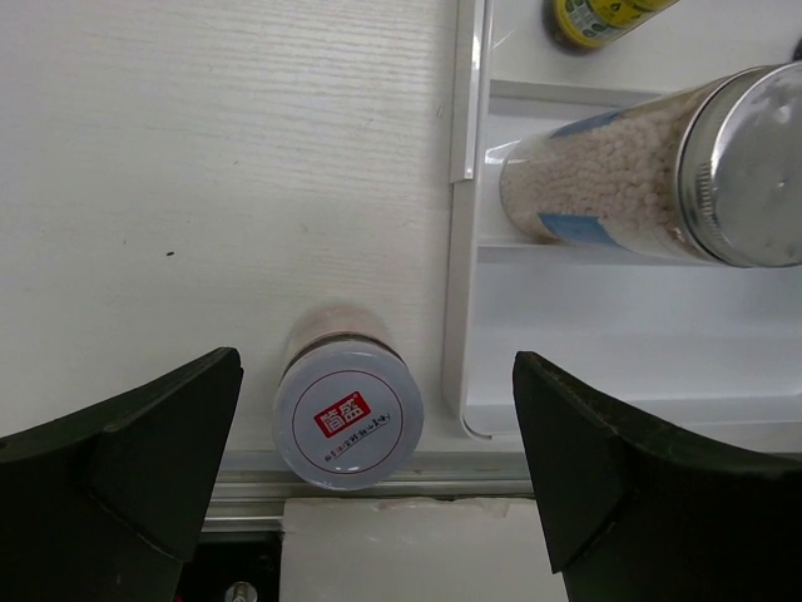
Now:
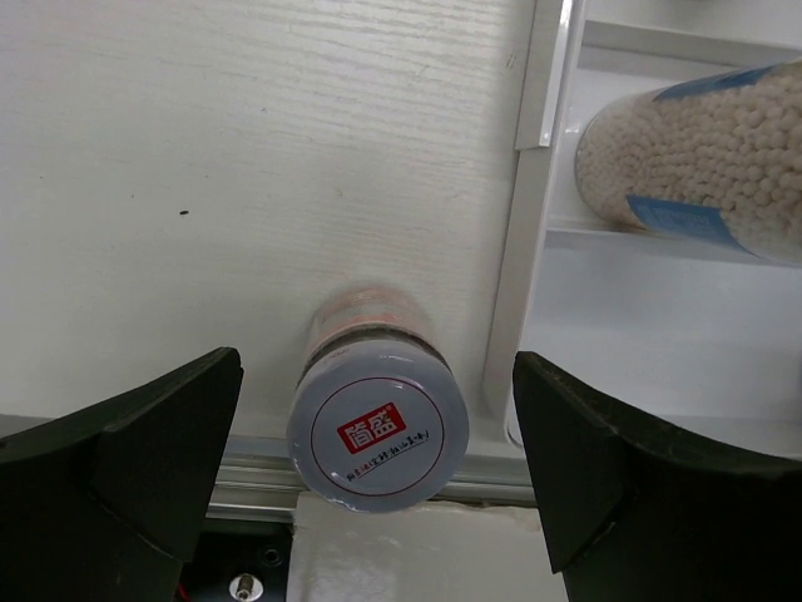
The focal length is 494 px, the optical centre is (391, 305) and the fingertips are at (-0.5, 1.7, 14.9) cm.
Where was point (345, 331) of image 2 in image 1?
[316, 339]
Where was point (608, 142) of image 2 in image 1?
[520, 172]
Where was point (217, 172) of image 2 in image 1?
[198, 217]
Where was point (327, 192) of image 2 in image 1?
[294, 228]
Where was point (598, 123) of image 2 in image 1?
[513, 158]
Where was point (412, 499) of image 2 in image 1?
[381, 474]
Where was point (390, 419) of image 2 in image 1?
[357, 405]
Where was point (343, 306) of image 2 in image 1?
[314, 322]
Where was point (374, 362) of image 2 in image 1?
[340, 358]
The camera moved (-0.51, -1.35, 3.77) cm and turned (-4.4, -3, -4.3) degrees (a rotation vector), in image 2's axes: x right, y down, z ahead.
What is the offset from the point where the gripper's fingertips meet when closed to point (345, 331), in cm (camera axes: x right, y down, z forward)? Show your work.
In image 1: (316, 339)
Lens distortion: small
Corrected for the turn = (316, 339) rotated by (4.4, 3, 4.3) degrees = (341, 296)
Shift in y = 296 - 331 = -35 px
Pixels from centre = 296 - 305 = -9 px
Depth = (focal length × move down - pixels from centre × move ahead) / shift = (494 × (-1.35) - (-9) × 3.77) / (-35) = (-666.9 - (-33.93)) / (-35) = -632.97 / (-35) = 18.1 cm
Right of the camera = (x - centre x) × depth / focal length = (345 - 391) × 18.1 / 494 = -1.7 cm
Down from the camera = (y - centre y) × depth / focal length = (331 - 305) × 18.1 / 494 = 1.0 cm
From the fingertips = (right, down, depth) - fingertips = (-1.7, 1.0, 18.1) - (-0.5, 1.7, 14.9) = (-1.2, -0.7, 3.2) cm
Between the fingers? no
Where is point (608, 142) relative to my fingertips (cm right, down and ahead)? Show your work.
In image 1: (520, 172)
Lens distortion: small
Corrected for the turn = (520, 172) rotated by (4.4, 3, 4.3) degrees = (563, 139)
Shift in x = 563 - 608 = -45 px
Pixels from centre = 563 - 391 = 172 px
Depth = (focal length × move right - pixels from centre × move ahead) / shift = (494 × (-0.51) - 172 × 3.77) / (-45) = (-251.94 - 648.44) / (-45) = -900.38 / (-45) = 20.0 cm
Right of the camera ≈ 8.9 cm
Down from the camera ≈ -6.7 cm
From the fingertips = (right, down, depth) - fingertips = (8.9, -6.7, 20.0) - (-0.5, 1.7, 14.9) = (9.4, -8.4, 5.1) cm
Between the fingers? no
